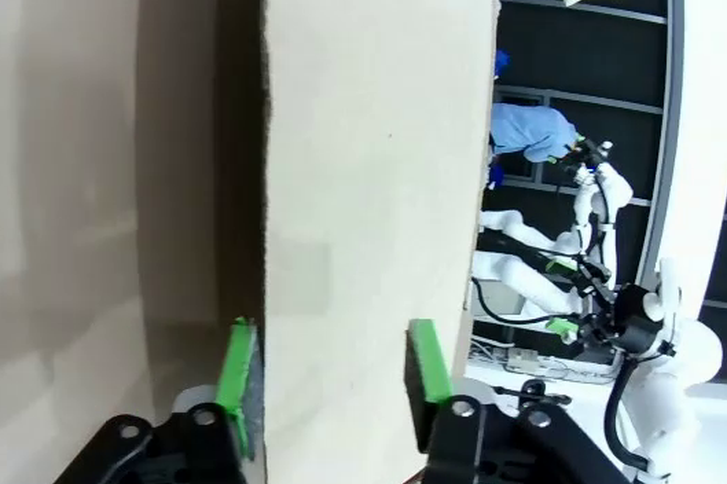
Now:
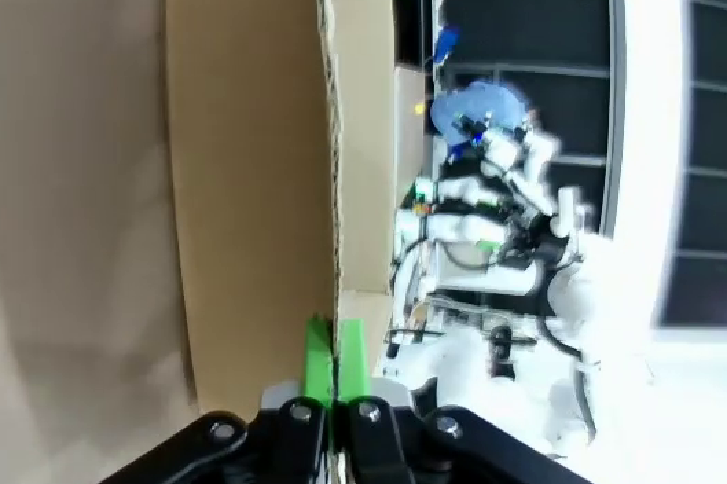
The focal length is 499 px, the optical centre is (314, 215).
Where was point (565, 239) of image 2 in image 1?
[659, 324]
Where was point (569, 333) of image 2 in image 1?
[641, 438]
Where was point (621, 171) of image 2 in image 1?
[666, 213]
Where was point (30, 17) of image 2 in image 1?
out of view
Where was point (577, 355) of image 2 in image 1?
[643, 464]
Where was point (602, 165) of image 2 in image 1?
[646, 205]
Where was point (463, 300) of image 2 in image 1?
[489, 336]
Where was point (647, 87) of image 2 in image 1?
[701, 127]
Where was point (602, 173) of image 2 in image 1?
[645, 214]
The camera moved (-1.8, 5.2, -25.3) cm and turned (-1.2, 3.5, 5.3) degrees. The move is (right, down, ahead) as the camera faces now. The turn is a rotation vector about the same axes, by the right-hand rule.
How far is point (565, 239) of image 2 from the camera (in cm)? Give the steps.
In image 1: (659, 324)
Lens distortion: too large to triangulate
Depth by eye: about 83.0 cm
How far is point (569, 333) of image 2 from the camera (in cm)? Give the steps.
In image 1: (641, 438)
Lens distortion: too large to triangulate
Depth by eye: about 86.0 cm
